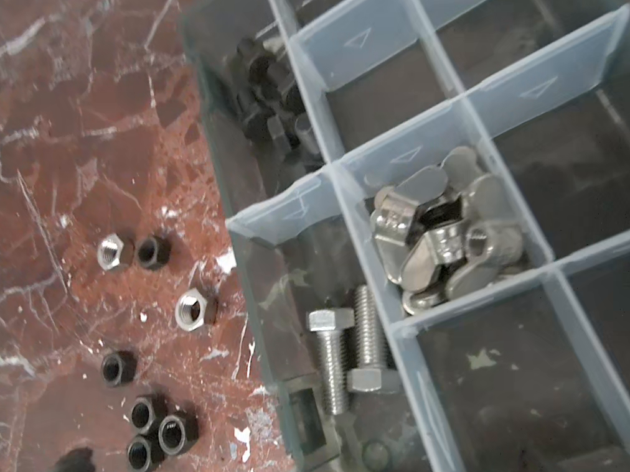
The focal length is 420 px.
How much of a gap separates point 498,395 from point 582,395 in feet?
0.111

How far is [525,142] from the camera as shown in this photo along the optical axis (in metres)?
0.218

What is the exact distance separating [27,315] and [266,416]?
236 mm

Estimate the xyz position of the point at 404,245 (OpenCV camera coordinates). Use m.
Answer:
(0.042, 0.004, 0.206)

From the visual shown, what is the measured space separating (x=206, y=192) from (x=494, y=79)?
7.69 inches

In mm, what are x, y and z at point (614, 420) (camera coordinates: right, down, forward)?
(121, 70, 176)

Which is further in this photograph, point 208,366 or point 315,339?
point 208,366

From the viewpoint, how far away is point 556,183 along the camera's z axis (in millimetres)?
209

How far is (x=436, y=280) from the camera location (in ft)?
0.667

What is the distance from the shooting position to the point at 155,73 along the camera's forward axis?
340 millimetres

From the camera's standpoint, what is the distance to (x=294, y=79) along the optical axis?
9.95 inches

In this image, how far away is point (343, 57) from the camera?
24.2 centimetres

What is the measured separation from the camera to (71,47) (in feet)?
1.293

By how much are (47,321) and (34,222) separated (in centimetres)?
8.8

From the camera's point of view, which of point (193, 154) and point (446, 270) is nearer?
point (446, 270)

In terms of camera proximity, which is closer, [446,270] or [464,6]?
[446,270]

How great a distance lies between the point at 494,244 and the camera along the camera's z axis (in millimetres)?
177

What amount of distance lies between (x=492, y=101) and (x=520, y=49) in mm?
63

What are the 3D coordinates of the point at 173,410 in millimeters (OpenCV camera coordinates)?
(-92, 105, 270)

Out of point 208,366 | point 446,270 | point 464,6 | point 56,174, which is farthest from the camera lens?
point 56,174

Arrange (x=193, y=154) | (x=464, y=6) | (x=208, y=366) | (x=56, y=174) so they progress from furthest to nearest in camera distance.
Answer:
(x=56, y=174) > (x=193, y=154) > (x=208, y=366) > (x=464, y=6)

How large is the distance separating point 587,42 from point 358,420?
0.627 feet

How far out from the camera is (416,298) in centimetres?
20.0
